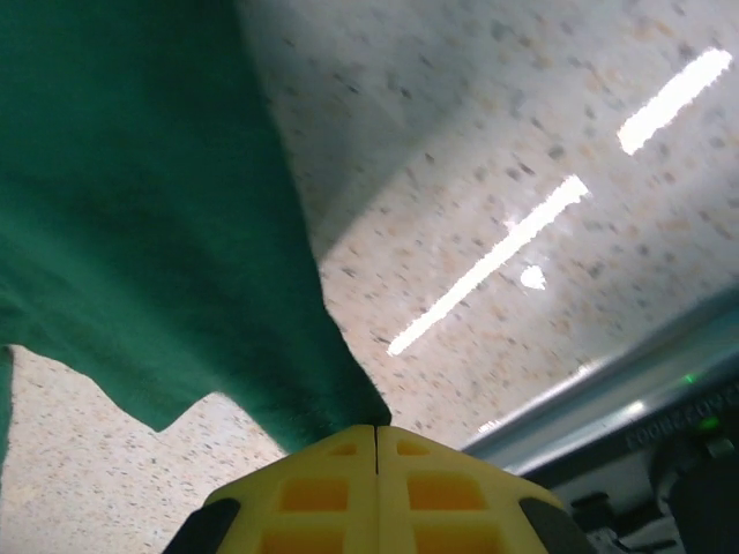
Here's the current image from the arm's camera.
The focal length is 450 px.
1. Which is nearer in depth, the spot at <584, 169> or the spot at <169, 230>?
The spot at <584, 169>
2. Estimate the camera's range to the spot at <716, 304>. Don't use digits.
Five inches
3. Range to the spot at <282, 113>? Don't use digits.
Five inches
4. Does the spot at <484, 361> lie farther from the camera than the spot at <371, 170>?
Yes
